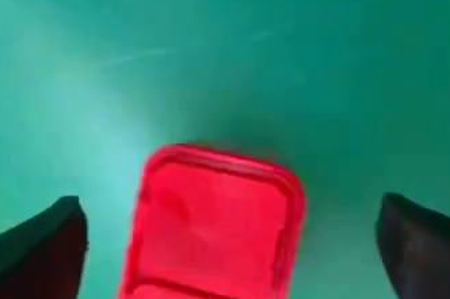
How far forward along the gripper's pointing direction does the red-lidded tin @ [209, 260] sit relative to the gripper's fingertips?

0.4 in

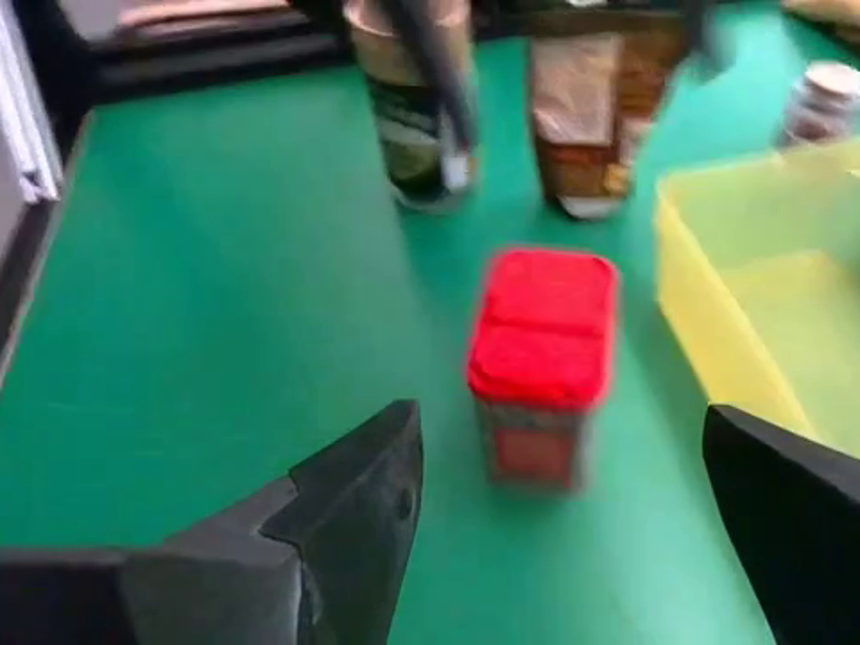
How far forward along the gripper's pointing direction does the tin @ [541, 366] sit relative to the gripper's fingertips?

2.6 in

